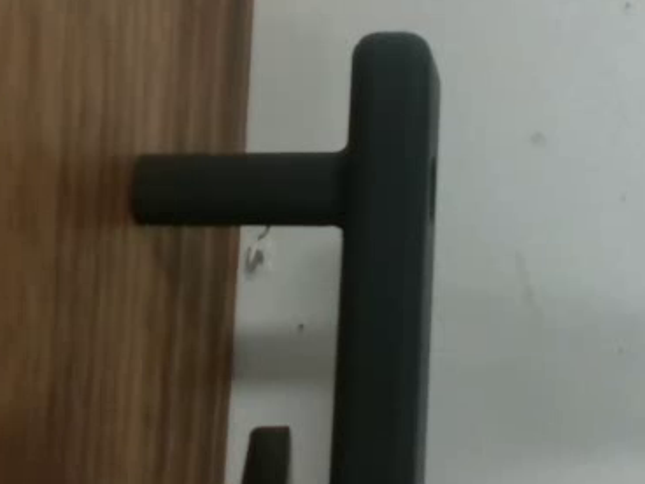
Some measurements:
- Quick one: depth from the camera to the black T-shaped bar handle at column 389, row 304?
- Approx. 176 millimetres
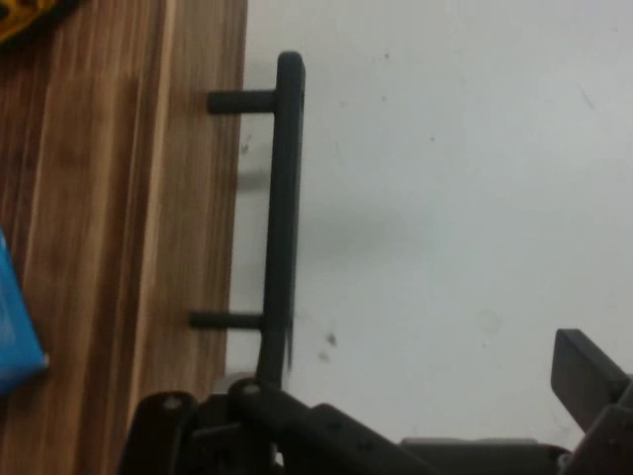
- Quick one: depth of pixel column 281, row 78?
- Approx. 341 millimetres
